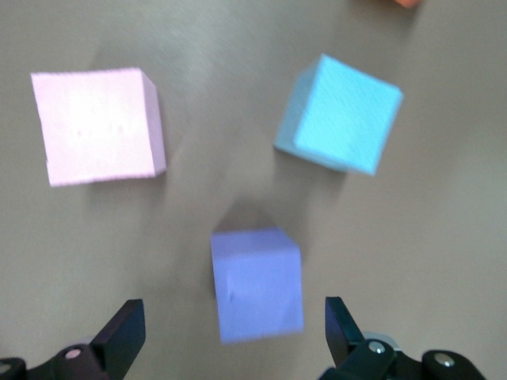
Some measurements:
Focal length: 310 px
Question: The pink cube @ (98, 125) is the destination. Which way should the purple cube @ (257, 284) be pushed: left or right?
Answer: left

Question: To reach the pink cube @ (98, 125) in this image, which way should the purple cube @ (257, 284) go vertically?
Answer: up

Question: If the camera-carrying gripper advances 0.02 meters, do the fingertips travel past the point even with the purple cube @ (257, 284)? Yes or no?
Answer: No

